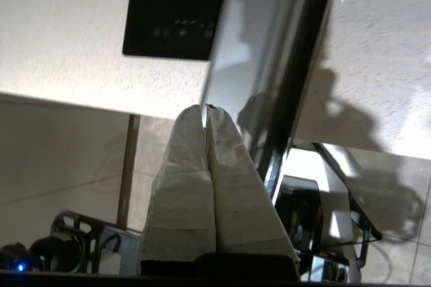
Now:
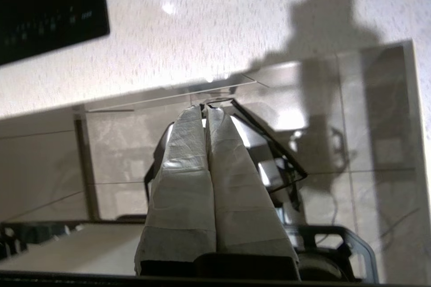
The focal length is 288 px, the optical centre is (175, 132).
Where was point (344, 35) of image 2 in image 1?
out of view
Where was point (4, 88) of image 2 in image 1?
[135, 81]
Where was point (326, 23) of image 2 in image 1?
out of view
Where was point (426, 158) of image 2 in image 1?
out of view
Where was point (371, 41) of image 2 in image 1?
out of view
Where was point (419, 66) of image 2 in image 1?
out of view
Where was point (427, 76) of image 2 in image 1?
out of view
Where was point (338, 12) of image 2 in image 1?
out of view
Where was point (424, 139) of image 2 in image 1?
out of view
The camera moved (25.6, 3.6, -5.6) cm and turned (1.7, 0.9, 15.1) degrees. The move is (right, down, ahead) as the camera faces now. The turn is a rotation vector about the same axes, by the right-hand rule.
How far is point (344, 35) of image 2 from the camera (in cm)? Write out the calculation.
Match in image 1: out of view, so can't triangulate
Depth by eye: about 32.9 cm
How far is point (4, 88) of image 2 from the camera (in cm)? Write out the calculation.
Match in image 1: (135, 81)
Lens distortion: small
Without the rotation = (135, 81) rotated by (-1.7, -0.9, -15.1) degrees = (120, 102)
Shift in x = 120 - 4 = 116 px
Pixels from centre = 120 - 175 = -55 px
Depth = (focal length * move right - pixels from centre * move ahead) / shift = (288 * 25.6 - (-55) * (-5.6)) / 116 = (7372.8 - 308) / 116 = 7064.8 / 116 = 60.9 cm
